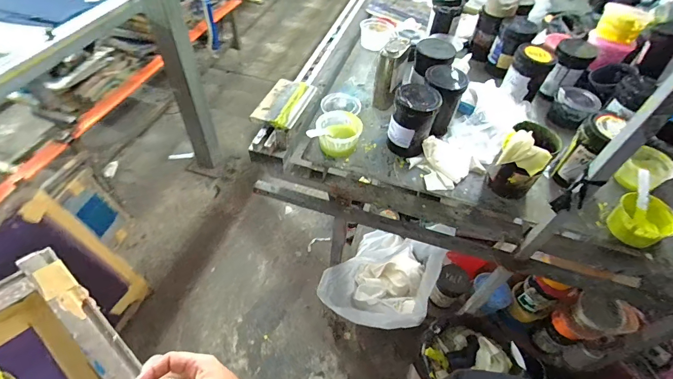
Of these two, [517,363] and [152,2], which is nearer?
[517,363]

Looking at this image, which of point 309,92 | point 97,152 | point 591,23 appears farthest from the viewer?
point 97,152

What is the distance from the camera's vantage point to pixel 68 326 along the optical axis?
1.466ft

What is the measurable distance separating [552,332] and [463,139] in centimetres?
73.5

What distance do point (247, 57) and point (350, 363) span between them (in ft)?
7.490

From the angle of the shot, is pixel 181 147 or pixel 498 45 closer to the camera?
pixel 498 45

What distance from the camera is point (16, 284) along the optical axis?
0.459 meters

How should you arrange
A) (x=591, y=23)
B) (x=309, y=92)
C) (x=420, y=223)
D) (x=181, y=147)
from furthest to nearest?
(x=181, y=147), (x=591, y=23), (x=309, y=92), (x=420, y=223)

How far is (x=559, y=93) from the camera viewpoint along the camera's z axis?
1066mm

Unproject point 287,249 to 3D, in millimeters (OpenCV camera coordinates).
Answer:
(-240, 295, 1741)

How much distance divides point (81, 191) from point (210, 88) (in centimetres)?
126.9

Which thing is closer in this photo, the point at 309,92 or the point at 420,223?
the point at 420,223

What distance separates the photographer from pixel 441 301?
1275 mm

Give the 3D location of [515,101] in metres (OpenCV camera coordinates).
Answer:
(0.548, -0.269, 1.084)

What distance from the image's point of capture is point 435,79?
3.275 feet

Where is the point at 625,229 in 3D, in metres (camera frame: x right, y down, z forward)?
(0.630, 0.087, 0.773)

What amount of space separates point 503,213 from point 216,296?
125.7cm

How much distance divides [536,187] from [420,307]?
2.112ft

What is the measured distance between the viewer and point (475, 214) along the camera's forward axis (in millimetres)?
859

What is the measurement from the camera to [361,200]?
961 millimetres

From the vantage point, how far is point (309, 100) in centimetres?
105.6

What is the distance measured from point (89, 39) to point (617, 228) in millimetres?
1773

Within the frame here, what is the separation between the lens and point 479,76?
1187mm
